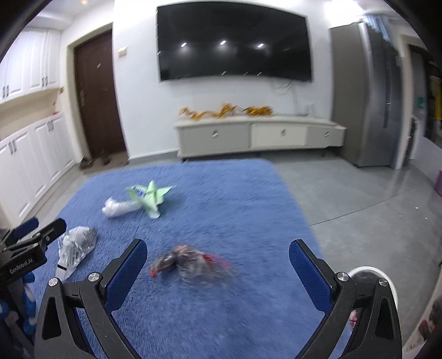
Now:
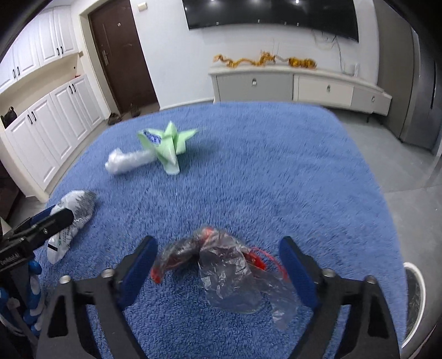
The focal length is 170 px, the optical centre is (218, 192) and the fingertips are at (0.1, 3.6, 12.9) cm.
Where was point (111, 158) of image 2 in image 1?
[108, 205]
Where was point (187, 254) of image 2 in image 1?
[170, 260]
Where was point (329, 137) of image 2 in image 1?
[264, 184]
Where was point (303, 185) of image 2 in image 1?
[240, 220]
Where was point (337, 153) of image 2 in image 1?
[268, 195]
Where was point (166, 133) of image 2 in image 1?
[149, 189]
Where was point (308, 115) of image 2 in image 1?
[249, 168]
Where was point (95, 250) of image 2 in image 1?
[101, 269]
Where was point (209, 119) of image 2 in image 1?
[177, 177]
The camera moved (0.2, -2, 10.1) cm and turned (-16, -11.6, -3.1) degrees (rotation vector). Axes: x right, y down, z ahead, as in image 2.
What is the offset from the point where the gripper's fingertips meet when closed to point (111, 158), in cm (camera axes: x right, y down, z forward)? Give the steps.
Same point in image 1: (108, 205)
Lens distortion: too large to triangulate
Depth ≈ 20.1 cm
Right of the camera ≈ -15.0 cm
Down from the camera ≈ -4.7 cm
From the fingertips = (right, down, depth) − fingertips = (-15.0, -4.7, 20.1) − (0.1, 3.6, 12.9) = (-15.1, -8.3, 7.2) cm
Is that point where the fingertips would close? no
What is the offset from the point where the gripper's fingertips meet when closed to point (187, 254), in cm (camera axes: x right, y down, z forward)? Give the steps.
Same point in image 1: (170, 260)
Lens distortion: too large to triangulate
Depth ≈ 11.7 cm
Right of the camera ≈ -2.2 cm
Down from the camera ≈ 4.6 cm
From the fingertips = (right, down, depth) − fingertips = (-2.2, 4.6, 11.7) − (0.1, 3.6, 12.9) = (-2.3, 1.0, -1.2) cm
Is that point where the fingertips would close? maybe
